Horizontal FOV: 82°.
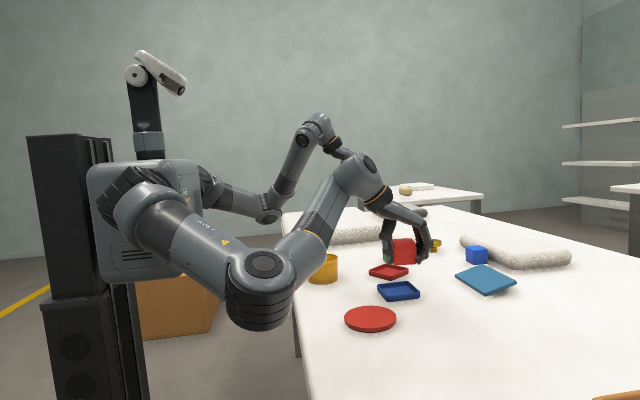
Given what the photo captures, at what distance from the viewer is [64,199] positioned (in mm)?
748

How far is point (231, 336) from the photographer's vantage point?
102.71 inches

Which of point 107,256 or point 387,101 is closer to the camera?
point 107,256

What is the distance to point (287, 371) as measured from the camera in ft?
6.997

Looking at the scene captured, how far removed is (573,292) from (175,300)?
2.436 m

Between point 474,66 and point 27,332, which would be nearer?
point 27,332

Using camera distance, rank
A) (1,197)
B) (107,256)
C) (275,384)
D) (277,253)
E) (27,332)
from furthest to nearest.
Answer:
(1,197), (27,332), (275,384), (107,256), (277,253)

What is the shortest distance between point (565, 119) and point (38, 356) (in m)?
7.871

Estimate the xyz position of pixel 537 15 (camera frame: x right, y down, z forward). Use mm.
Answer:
(3696, -3136, 6289)

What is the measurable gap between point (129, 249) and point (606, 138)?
576.5 centimetres

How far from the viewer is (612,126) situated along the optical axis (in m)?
4.642

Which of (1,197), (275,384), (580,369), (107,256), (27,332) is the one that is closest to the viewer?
(580,369)

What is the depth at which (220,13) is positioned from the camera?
5.620 meters

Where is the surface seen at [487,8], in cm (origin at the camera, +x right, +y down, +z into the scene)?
(278.9, -318.8, 616.1)

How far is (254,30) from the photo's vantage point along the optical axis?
571.2 centimetres

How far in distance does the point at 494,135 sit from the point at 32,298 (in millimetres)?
6832

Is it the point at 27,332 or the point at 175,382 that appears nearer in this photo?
the point at 175,382

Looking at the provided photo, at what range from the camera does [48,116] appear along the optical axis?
5.461 meters

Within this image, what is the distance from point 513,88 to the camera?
6.374 meters

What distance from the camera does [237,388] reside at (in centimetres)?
200.7

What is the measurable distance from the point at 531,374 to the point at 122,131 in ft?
20.265

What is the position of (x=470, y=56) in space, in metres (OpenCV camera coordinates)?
(2.526, -2.409, 6.211)

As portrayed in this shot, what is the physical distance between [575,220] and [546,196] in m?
1.302
